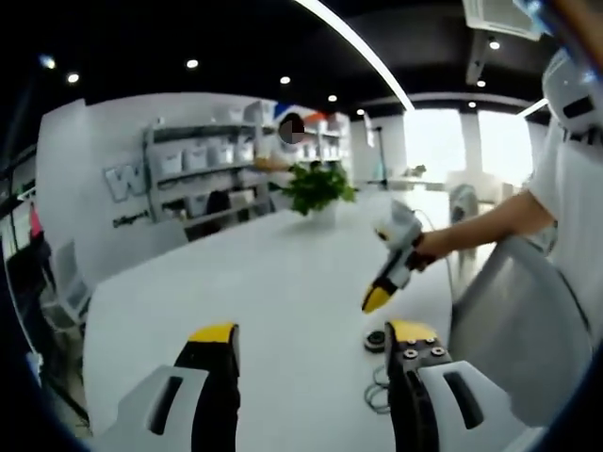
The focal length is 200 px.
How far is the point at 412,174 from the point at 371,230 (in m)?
3.795

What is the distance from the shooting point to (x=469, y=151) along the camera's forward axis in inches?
129.65

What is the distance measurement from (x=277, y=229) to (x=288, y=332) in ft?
2.391

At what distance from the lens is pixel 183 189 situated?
2.236 metres

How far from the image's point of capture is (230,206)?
232.0 centimetres

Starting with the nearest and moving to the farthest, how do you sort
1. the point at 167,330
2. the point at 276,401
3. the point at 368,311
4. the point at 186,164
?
1. the point at 276,401
2. the point at 368,311
3. the point at 167,330
4. the point at 186,164

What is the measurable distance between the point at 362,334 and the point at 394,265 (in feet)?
0.455

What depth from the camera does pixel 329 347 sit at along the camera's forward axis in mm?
301

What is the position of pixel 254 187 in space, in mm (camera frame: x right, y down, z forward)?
(-820, -670, 3004)

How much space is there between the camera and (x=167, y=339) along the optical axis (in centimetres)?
31.5

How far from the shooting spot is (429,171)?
407.5cm

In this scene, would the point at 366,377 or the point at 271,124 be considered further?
the point at 271,124

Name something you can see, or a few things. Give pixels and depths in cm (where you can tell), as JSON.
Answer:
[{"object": "wheel", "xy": [376, 340], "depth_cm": 27.6}, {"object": "potted plant", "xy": [316, 188], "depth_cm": 89.9}, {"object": "rings", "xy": [377, 390]}]

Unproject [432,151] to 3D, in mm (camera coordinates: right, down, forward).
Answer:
(3036, -1933, 3898)

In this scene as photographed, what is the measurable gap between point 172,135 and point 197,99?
797 millimetres

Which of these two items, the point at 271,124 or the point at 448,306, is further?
the point at 271,124

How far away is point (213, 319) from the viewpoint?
0.392m

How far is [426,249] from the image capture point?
0.305 m
